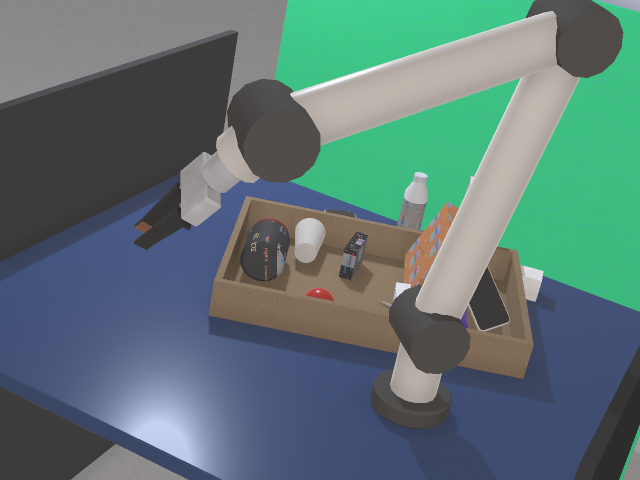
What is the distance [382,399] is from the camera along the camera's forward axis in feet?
6.111

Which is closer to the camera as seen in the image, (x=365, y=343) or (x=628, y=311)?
(x=365, y=343)

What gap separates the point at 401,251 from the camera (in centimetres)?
240.3

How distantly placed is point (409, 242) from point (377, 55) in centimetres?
62.8

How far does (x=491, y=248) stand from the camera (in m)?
1.758

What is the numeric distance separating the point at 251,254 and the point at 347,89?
29.62 inches

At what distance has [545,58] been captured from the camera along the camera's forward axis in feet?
5.247

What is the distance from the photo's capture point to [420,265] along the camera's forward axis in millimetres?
2230

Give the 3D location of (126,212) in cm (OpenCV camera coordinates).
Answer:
(-41.8, -5.9, 238.8)

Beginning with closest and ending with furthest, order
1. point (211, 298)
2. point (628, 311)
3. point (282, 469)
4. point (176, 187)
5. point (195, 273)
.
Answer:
point (176, 187), point (282, 469), point (211, 298), point (195, 273), point (628, 311)

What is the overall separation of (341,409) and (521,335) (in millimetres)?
425

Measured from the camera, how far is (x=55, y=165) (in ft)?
7.080

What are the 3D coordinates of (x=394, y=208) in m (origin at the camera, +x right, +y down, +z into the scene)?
(0.197, -0.083, 2.924)

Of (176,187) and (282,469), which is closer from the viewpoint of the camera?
(176,187)

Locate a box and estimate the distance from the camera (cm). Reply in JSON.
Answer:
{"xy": [353, 255], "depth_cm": 226.2}

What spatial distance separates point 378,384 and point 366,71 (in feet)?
2.005

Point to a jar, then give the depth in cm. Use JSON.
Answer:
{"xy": [265, 250], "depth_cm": 217.8}

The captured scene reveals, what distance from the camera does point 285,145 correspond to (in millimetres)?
1441

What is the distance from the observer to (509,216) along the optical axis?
68.54 inches
